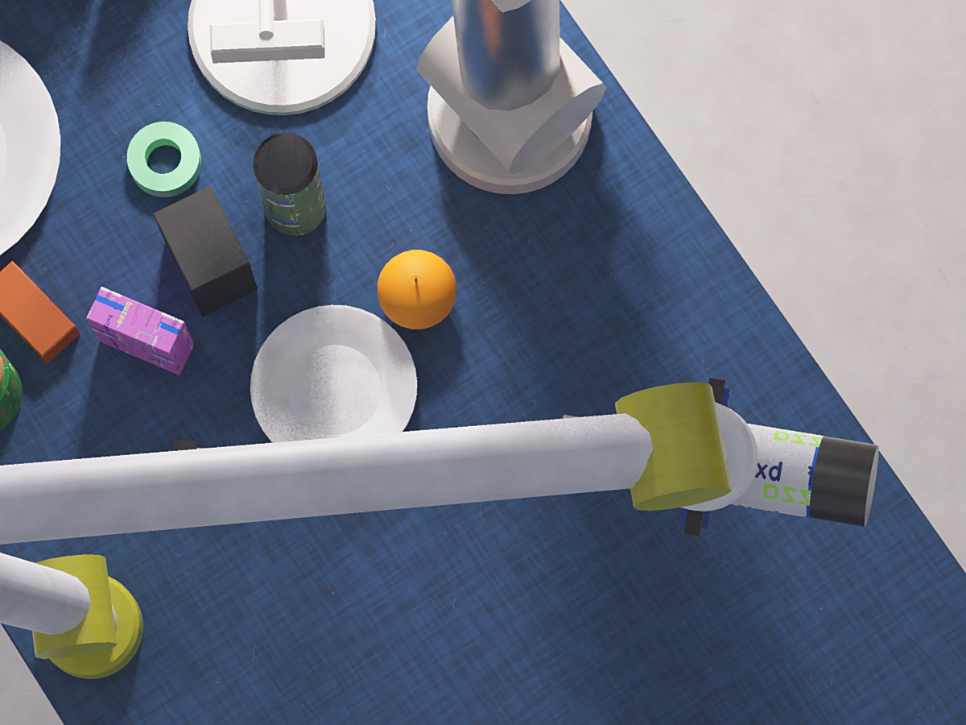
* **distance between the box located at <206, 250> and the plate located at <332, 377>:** 0.16 m
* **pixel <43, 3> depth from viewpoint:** 2.45 m
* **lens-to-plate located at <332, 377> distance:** 2.37 m
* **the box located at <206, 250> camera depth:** 2.31 m
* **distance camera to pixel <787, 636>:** 2.33 m
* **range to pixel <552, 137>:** 2.33 m
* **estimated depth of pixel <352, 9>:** 2.43 m
